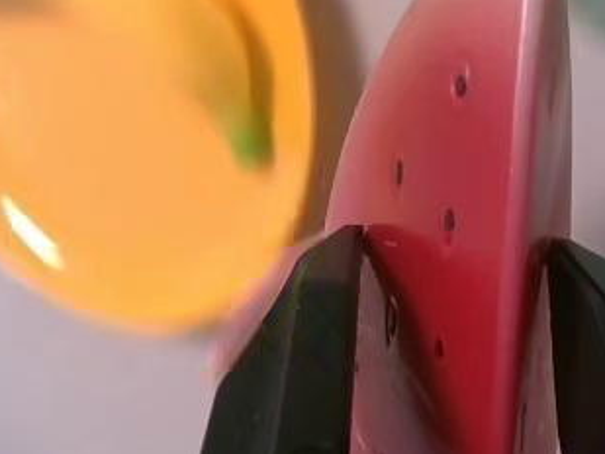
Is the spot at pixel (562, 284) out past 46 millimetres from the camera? Yes
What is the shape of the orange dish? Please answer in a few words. Round, with a raised rim.
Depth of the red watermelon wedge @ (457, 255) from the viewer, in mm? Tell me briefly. Roughly 106 millimetres.
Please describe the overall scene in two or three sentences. A red watermelon slice with dark seeds, apparently a toy, is seen close up between the two black fingers of a gripper. To its left, a blurred orange dish with a partly green item in it rests on a pale surface.
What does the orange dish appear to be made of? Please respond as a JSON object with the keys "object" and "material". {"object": "orange dish", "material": "plastic, apparently"}
